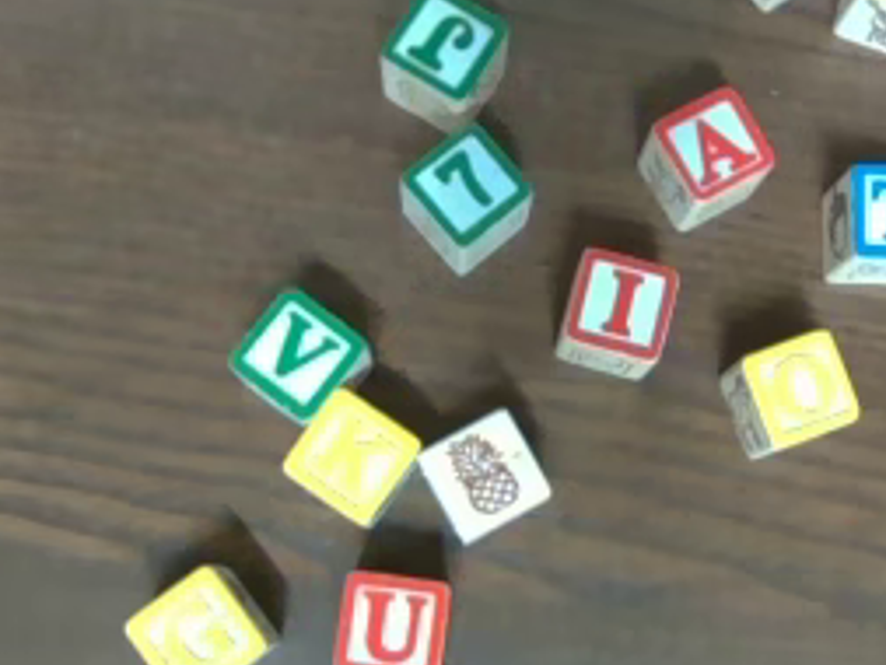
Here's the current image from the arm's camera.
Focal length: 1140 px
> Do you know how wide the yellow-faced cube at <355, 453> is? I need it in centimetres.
roughly 3.2 centimetres
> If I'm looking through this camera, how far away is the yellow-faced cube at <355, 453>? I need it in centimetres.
roughly 33.2 centimetres
